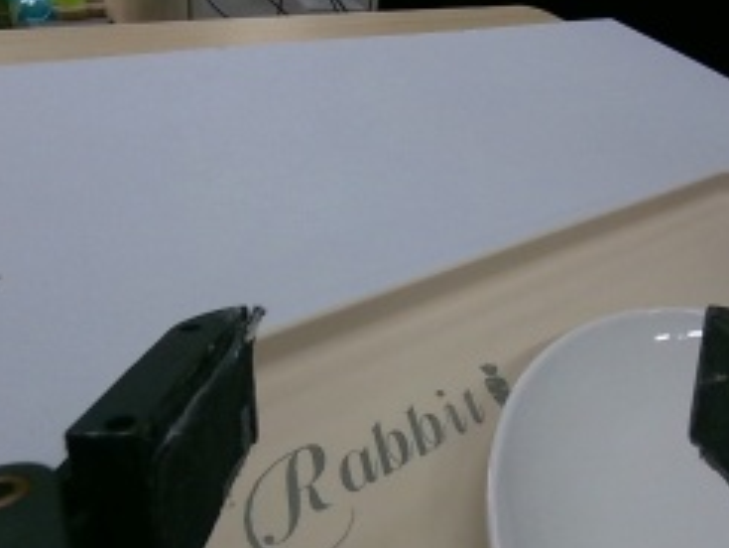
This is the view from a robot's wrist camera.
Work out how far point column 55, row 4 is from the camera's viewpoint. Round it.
163 cm.
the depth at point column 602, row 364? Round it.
23 cm.
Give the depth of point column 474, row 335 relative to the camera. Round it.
24 cm.
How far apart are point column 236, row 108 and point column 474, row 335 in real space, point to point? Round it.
19 cm.
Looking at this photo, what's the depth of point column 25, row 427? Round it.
18 cm.
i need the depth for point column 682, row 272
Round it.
30 cm.
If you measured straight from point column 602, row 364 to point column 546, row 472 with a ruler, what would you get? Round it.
6 cm.
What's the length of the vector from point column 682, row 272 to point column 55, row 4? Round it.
173 cm.
